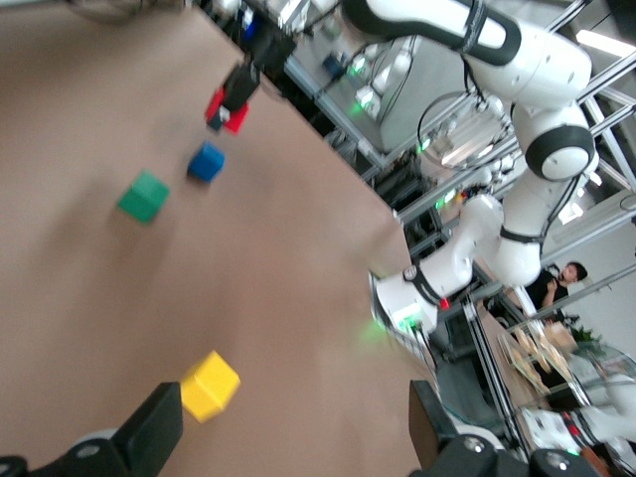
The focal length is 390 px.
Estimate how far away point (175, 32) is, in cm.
109.5
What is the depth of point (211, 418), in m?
0.492
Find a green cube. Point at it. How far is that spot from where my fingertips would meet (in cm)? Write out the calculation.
Where the fingertips would meet: at (296, 388), depth ≈ 16.4 cm
Green cube: at (142, 201), depth ≈ 56.8 cm
Ahead = object depth − fingertip depth = 56.8 − 16.4 = 40.4 cm
Right of the fingertips ≈ -25.4 cm
Down from the fingertips ≈ -12.4 cm
Distance = √(ahead² + right² + down²) = √(40.4² + (-25.4)² + (-12.4)²) = 49.3 cm
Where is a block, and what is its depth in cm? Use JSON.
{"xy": [209, 387], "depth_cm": 45.2}
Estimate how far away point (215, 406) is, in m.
0.455
